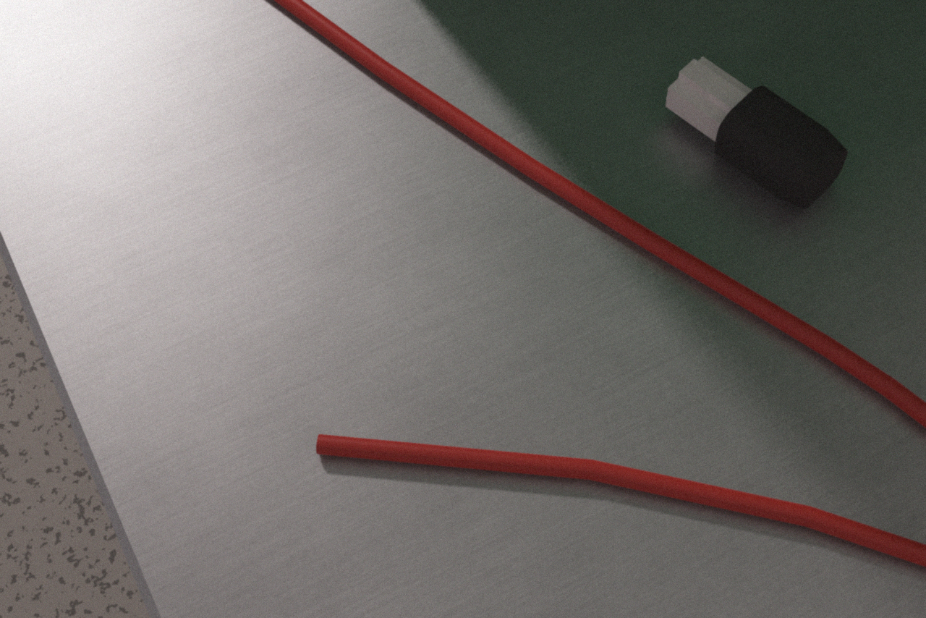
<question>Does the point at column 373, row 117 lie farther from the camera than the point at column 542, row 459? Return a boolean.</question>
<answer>True</answer>
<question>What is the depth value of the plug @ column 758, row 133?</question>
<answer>11.3 inches</answer>
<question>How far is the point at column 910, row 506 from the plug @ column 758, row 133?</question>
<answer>3.2 inches</answer>
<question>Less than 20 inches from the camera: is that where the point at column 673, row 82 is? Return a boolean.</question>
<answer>True</answer>
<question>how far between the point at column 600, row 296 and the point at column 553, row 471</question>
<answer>1.6 inches</answer>
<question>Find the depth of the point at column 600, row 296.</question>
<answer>11.3 inches</answer>
